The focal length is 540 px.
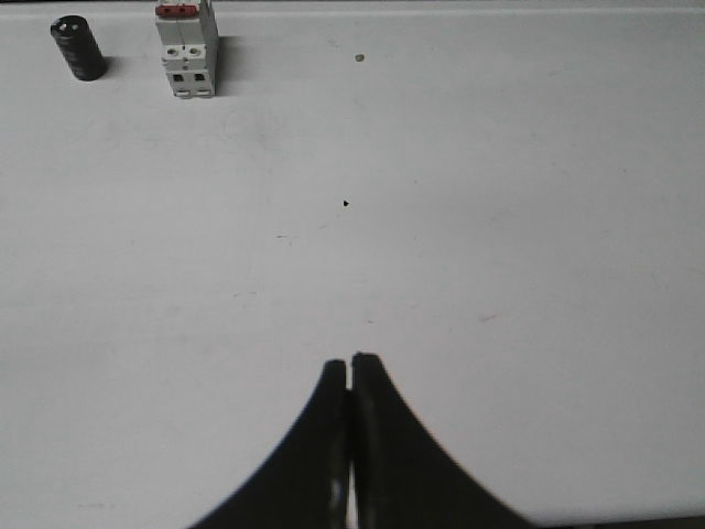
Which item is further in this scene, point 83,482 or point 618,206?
point 618,206

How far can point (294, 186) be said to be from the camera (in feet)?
1.402

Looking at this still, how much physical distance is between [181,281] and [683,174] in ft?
1.317

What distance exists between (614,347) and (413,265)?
14.3 centimetres

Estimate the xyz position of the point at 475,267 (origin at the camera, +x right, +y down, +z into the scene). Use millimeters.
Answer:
(92, 11, 393)

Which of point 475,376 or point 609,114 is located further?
point 609,114

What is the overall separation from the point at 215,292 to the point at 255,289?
0.090 ft

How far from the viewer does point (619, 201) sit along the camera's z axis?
1.399ft

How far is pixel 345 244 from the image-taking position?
0.401m

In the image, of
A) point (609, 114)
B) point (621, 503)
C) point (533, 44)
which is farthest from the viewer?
point (533, 44)

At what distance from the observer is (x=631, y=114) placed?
47.6 cm

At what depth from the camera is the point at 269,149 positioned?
1.466 feet

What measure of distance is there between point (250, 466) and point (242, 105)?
11.68 inches

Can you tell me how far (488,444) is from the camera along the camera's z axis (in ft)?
1.080

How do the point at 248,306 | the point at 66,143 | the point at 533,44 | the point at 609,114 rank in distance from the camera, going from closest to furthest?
the point at 248,306, the point at 66,143, the point at 609,114, the point at 533,44

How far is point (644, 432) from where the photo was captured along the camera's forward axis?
1.098 feet

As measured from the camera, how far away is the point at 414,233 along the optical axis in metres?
0.407

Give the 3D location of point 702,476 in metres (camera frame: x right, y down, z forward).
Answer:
(0.209, 0.133, 0.322)

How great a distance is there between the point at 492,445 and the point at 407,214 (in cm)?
17.5

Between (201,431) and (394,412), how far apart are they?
274 mm

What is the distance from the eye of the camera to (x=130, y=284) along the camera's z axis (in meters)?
0.381

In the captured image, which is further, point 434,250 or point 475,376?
point 434,250

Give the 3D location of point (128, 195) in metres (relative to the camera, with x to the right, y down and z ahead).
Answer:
(-0.170, -0.043, 0.421)
